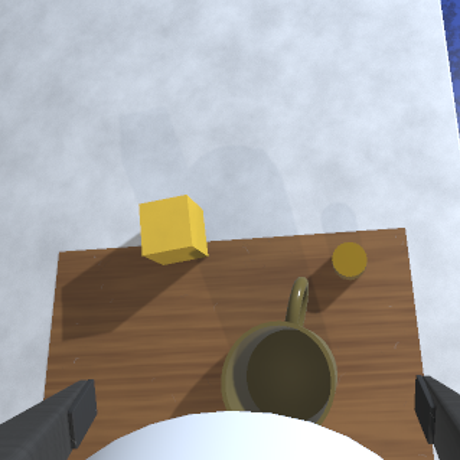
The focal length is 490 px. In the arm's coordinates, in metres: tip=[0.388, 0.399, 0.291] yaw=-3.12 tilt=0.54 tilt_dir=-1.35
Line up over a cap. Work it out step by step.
Cap: at (349, 260)
Going straight down, the gripper lands at: (310, 365)
Gap right in the picture ≈ 0.036 m
Gap up in the picture ≈ 0.083 m
Picture right, in the arm's axes = (cos(yaw), sin(yaw)) = (cos(-3.12), sin(-3.12)) = (-1.000, -0.022)
Picture up, in the arm's axes = (-sin(yaw), cos(yaw)) = (0.022, -1.000)
Move = gap right × picture right + gap up × picture up = 0.036 × (-1.000, -0.022) + 0.083 × (0.022, -1.000) = (-0.034, -0.084) m
Goal = tip + move = (0.388, 0.399) + (-0.034, -0.084) = (0.354, 0.315) m
Distance to move = √((-0.034)² + (-0.084)²) = 0.091 m
Already lined up (within 0.02 m)? 0.091 ≥ 0.02, so no
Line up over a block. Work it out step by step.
Block: at (172, 230)
Going straight down, the gripper lands at: (310, 365)
Gap right in the picture ≈ -0.110 m
Gap up in the picture ≈ 0.107 m
Picture right, in the arm's axes = (cos(yaw), sin(yaw)) = (cos(-3.12), sin(-3.12)) = (-1.000, -0.022)
Picture up, in the arm's axes = (-sin(yaw), cos(yaw)) = (0.022, -1.000)
Move = gap right × picture right + gap up × picture up = -0.110 × (-1.000, -0.022) + 0.107 × (0.022, -1.000) = (0.112, -0.105) m
Goal = tip + move = (0.388, 0.399) + (0.112, -0.105) = (0.500, 0.294) m
Distance to move = √(0.112² + (-0.105)²) = 0.154 m
Already lined up (within 0.02 m)? 0.154 ≥ 0.02, so no
